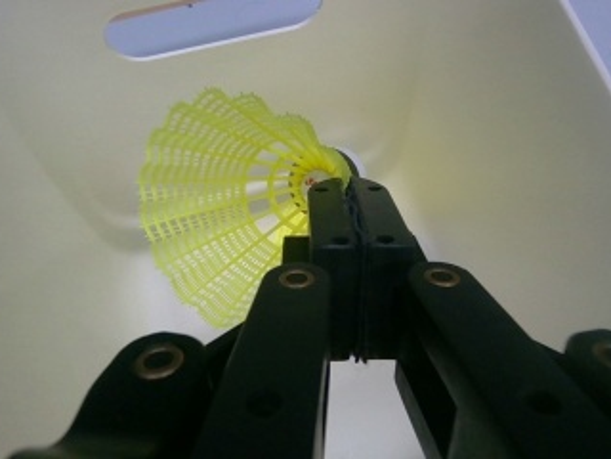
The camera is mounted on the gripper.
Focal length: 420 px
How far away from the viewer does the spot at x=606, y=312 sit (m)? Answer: approximately 0.128 m
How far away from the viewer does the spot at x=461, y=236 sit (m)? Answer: approximately 0.201 m
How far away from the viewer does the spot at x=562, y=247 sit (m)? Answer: approximately 0.138 m
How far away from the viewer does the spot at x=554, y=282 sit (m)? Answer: approximately 0.147 m
